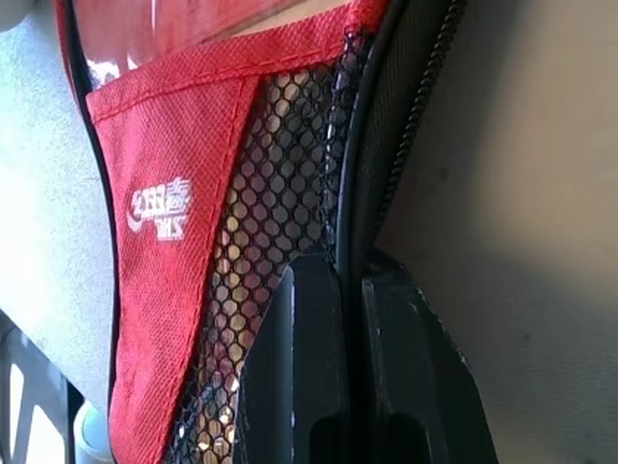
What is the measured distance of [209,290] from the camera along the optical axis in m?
0.136

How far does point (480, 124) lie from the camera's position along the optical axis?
0.116 metres

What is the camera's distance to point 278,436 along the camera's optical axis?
77 millimetres

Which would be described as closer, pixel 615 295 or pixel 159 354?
pixel 615 295

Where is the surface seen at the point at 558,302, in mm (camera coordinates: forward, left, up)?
(105, -45, -13)

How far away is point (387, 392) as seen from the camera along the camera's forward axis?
8.1 cm

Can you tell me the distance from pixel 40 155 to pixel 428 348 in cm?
22.6

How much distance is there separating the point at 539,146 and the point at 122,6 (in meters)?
0.153

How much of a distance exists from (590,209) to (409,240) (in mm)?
37

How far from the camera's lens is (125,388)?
0.529 ft

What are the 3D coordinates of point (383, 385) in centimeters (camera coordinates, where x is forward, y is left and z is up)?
(8.2, -1.0, -2.2)

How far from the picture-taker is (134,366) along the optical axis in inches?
6.23

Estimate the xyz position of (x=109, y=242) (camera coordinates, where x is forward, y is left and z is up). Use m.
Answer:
(0.215, 0.075, -0.004)

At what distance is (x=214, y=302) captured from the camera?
134mm

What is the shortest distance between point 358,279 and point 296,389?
3.1 cm

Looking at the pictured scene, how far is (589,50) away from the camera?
0.337 ft

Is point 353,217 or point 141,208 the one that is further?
point 141,208

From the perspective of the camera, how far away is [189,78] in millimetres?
142

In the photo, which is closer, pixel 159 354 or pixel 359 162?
pixel 359 162

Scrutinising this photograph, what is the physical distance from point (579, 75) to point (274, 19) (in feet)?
0.253

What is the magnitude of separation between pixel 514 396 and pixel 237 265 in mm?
63
